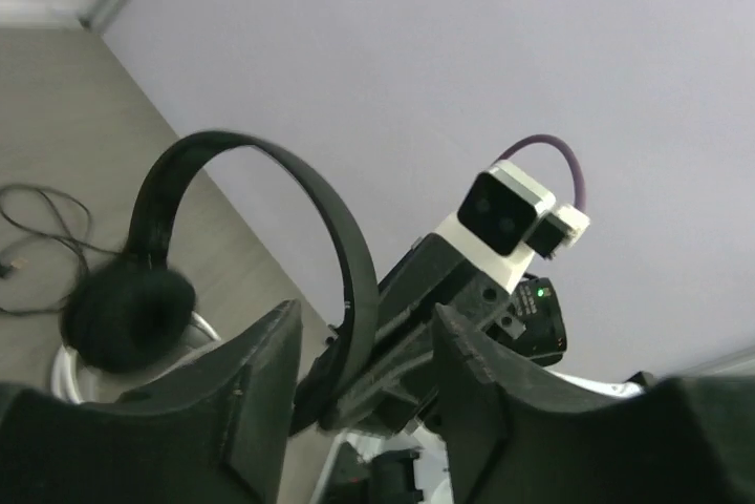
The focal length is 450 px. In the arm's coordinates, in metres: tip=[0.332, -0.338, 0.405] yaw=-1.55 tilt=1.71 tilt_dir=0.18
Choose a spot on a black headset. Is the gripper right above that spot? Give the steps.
Black headset: at (347, 252)
Spot straight below the gripper: below the image
Offset right in the image ≈ -0.002 m
Offset up in the image ≈ 0.035 m
Image right, in the arm's axes = (cos(yaw), sin(yaw)) = (cos(-1.55), sin(-1.55)) = (0.021, -1.000)
Image up, in the arm's axes = (-sin(yaw), cos(yaw)) = (1.000, 0.021)
Move = offset right × image right + offset up × image up = -0.002 × (0.021, -1.000) + 0.035 × (1.000, 0.021) = (0.035, 0.003) m
Target = tip + move = (0.332, -0.338) + (0.035, 0.003) = (0.367, -0.335) m
Distance to move = √(0.035² + 0.003²) = 0.035 m
Lined up (within 0.02 m)? 0.035 ≥ 0.02, so no
